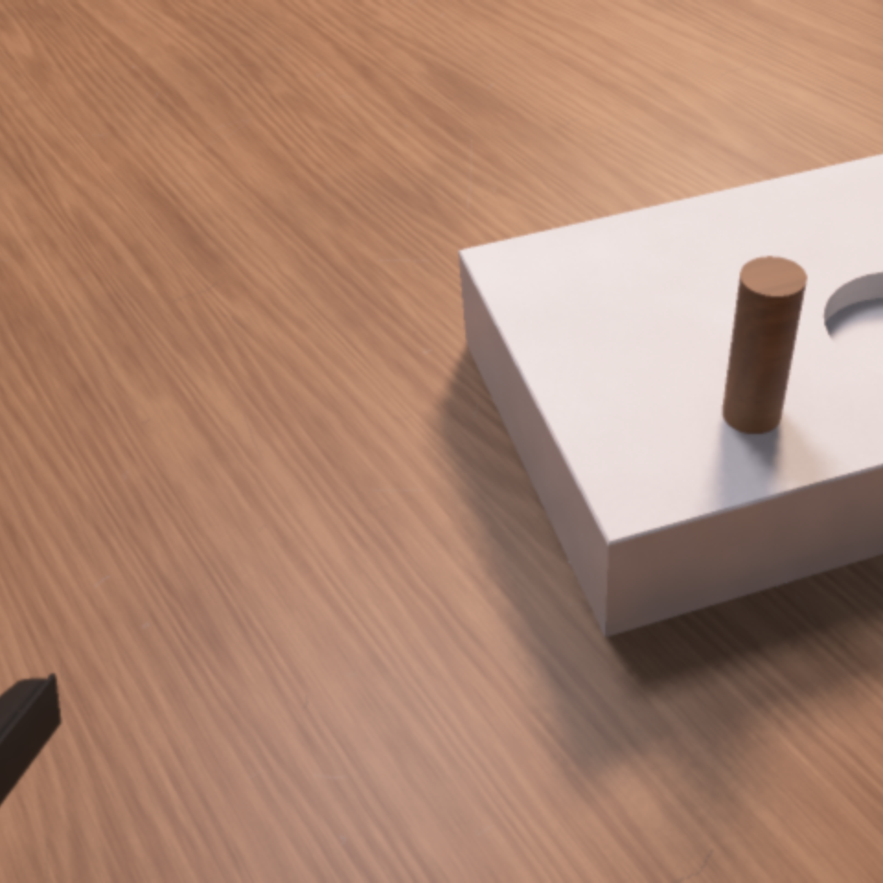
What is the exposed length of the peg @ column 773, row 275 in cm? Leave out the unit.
3.4
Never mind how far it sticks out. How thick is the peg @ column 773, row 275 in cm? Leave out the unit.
1.2
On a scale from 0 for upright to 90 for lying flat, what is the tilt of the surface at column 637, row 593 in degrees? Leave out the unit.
0
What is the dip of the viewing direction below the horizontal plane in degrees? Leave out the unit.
45
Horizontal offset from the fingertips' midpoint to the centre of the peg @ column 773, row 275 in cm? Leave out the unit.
10.7
